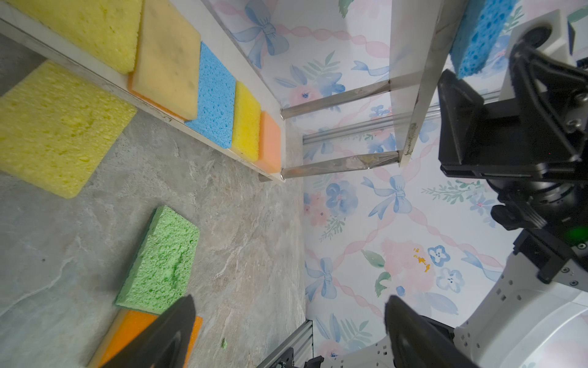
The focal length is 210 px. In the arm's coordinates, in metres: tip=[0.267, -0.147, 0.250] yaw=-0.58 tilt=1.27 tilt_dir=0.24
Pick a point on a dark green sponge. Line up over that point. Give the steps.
Dark green sponge: at (156, 282)
Spot straight below the gripper: (45, 287)
Gap right in the picture ≈ 0.082 m
Gap up in the picture ≈ -0.003 m
Picture right, in the arm's axes = (cos(yaw), sin(yaw)) = (cos(-0.58), sin(-0.58)) = (0.836, -0.548)
Picture up, in the arm's axes = (-sin(yaw), cos(yaw)) = (0.548, 0.836)
Move = gap right * picture right + gap up * picture up = 0.082 * (0.836, -0.548) + (-0.003) * (0.548, 0.836) = (0.067, -0.047) m
Goal = tip + move = (0.267, -0.147) + (0.067, -0.047) = (0.334, -0.194) m
Distance to move = sqrt(0.067^2 + (-0.047)^2) = 0.082 m
Already lined up (within 0.02 m)? 0.082 >= 0.02, so no
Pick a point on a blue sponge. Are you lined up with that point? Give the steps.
Blue sponge: at (487, 14)
Spot straight below the gripper: (45, 287)
Gap right in the picture ≈ 0.029 m
Gap up in the picture ≈ 0.146 m
Picture right, in the arm's axes = (cos(yaw), sin(yaw)) = (cos(-0.58), sin(-0.58)) = (0.836, -0.548)
Picture up, in the arm's axes = (-sin(yaw), cos(yaw)) = (0.548, 0.836)
Move = gap right * picture right + gap up * picture up = 0.029 * (0.836, -0.548) + 0.146 * (0.548, 0.836) = (0.104, 0.106) m
Goal = tip + move = (0.267, -0.147) + (0.104, 0.106) = (0.371, -0.041) m
Distance to move = sqrt(0.104^2 + 0.106^2) = 0.148 m
Lined up (within 0.02 m)? 0.148 >= 0.02, so no
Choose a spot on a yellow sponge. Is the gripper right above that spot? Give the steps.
Yellow sponge: at (64, 120)
Spot straight below the gripper: (45, 287)
Gap right in the picture ≈ -0.027 m (measured parallel to the ground, though from here the point appears right of the landing spot)
Gap up in the picture ≈ 0.142 m
Picture right, in the arm's axes = (cos(yaw), sin(yaw)) = (cos(-0.58), sin(-0.58)) = (0.836, -0.548)
Picture up, in the arm's axes = (-sin(yaw), cos(yaw)) = (0.548, 0.836)
Move = gap right * picture right + gap up * picture up = -0.027 * (0.836, -0.548) + 0.142 * (0.548, 0.836) = (0.055, 0.134) m
Goal = tip + move = (0.267, -0.147) + (0.055, 0.134) = (0.322, -0.013) m
Distance to move = sqrt(0.055^2 + 0.134^2) = 0.145 m
Lined up (within 0.02 m)? 0.145 >= 0.02, so no
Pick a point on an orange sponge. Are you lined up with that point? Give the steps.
Orange sponge: at (268, 162)
Spot straight below the gripper: (45, 287)
Gap right in the picture ≈ 0.229 m
Gap up in the picture ≈ 0.192 m
Picture right, in the arm's axes = (cos(yaw), sin(yaw)) = (cos(-0.58), sin(-0.58)) = (0.836, -0.548)
Picture up, in the arm's axes = (-sin(yaw), cos(yaw)) = (0.548, 0.836)
Move = gap right * picture right + gap up * picture up = 0.229 * (0.836, -0.548) + 0.192 * (0.548, 0.836) = (0.297, 0.035) m
Goal = tip + move = (0.267, -0.147) + (0.297, 0.035) = (0.564, -0.112) m
Distance to move = sqrt(0.297^2 + 0.035^2) = 0.299 m
Lined up (within 0.02 m)? 0.299 >= 0.02, so no
